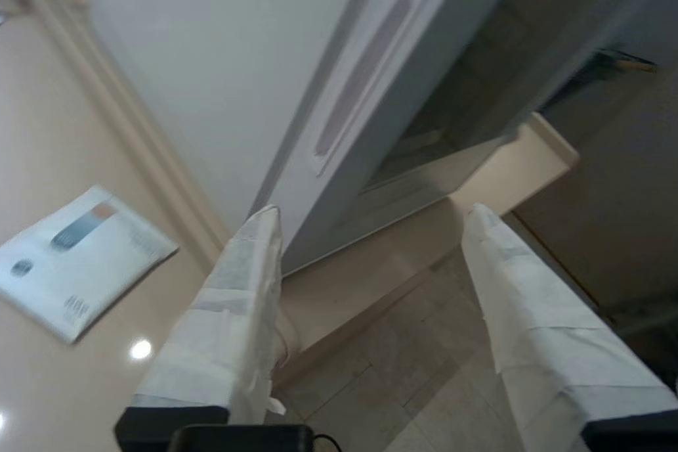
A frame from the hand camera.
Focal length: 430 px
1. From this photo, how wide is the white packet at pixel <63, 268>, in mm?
about 126 mm
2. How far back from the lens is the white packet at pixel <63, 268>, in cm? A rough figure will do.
about 36 cm
